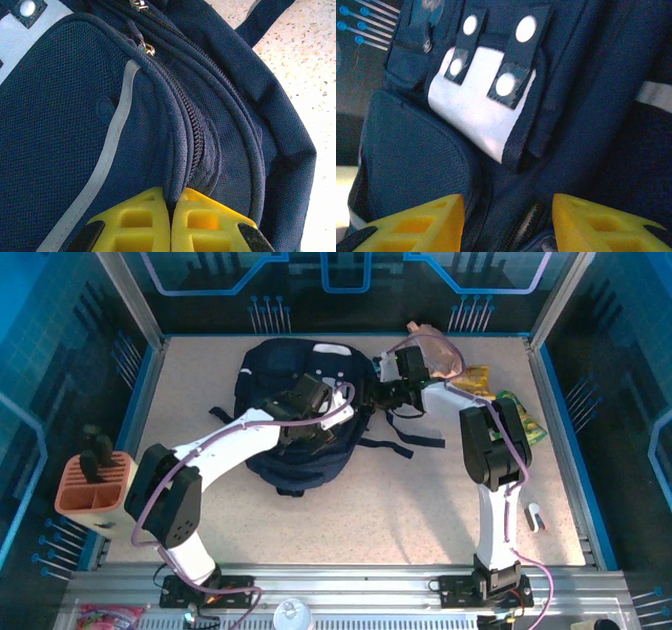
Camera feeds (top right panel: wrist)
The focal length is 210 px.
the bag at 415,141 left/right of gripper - Left.
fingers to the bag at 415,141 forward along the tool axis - 7.2 cm.
